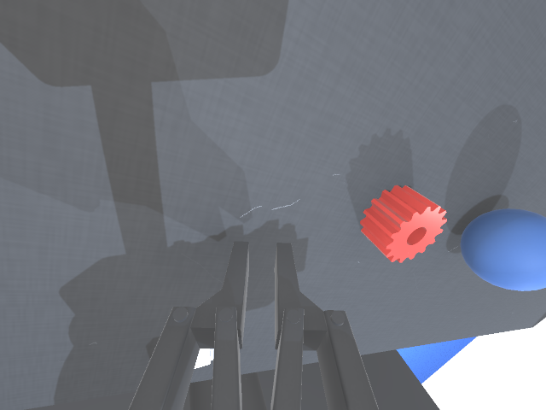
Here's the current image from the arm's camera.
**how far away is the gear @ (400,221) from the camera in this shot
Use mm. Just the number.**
124

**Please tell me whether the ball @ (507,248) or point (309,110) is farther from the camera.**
ball @ (507,248)

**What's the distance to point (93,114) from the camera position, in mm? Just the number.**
77

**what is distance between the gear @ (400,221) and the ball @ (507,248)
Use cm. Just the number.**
9.2

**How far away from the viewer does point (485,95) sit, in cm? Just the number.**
12.7

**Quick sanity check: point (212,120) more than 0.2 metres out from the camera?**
nope

